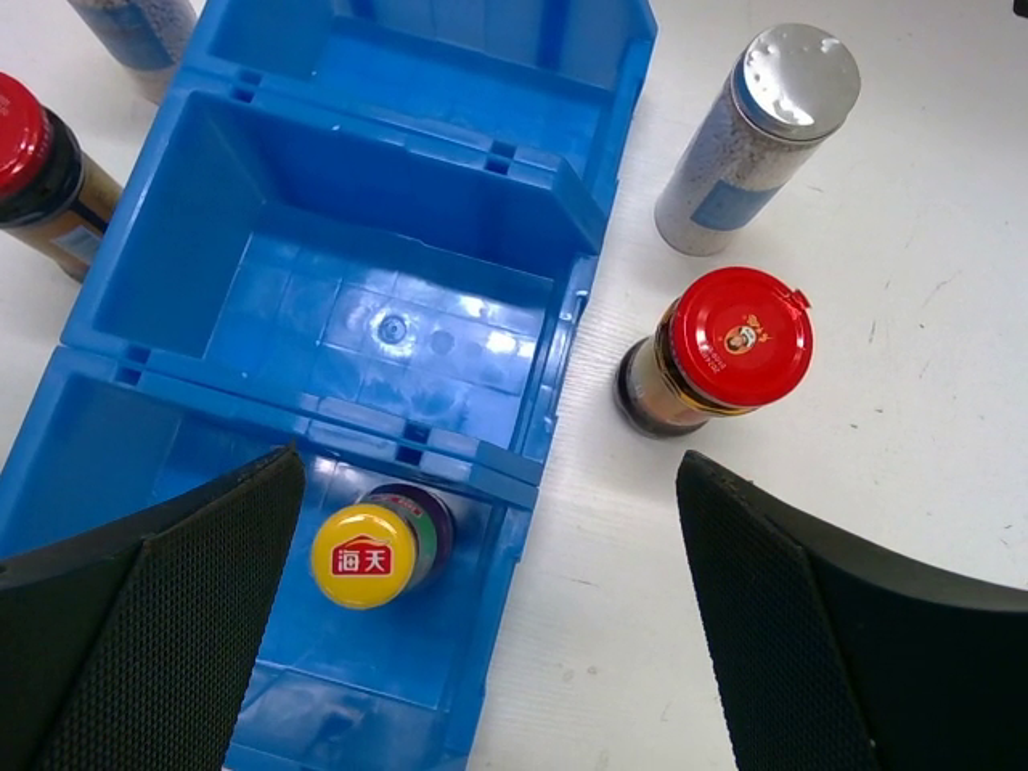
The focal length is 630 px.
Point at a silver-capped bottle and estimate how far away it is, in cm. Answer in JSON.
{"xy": [791, 92], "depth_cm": 29.2}
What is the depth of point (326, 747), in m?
0.283
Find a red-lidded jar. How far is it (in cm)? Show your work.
Pixel: (730, 349)
Edges: (668, 309), (764, 405)
Size in pixels = sqrt((764 - 668)^2 + (405 - 309)^2) = 136 px
Physical size: about 6.0 cm
Depth = focal length * physical size / size in pixels = 630 * 6.0 / 136 = 27.8 cm
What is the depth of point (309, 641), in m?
0.373
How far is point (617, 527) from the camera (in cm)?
39.8
